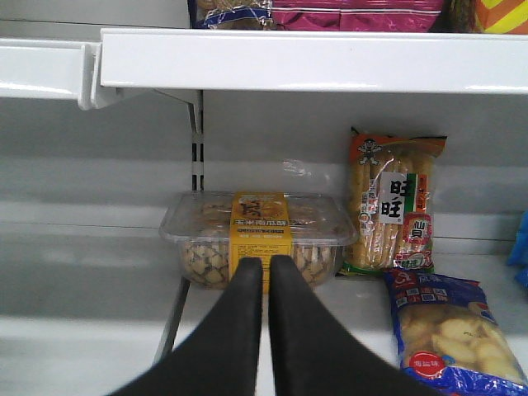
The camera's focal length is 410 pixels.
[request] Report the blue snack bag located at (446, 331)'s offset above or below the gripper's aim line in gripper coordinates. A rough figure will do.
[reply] The gripper should go 21 cm down.
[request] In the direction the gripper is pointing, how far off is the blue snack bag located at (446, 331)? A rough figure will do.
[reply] Around 23 cm to go.
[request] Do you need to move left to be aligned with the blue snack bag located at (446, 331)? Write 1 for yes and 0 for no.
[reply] 0
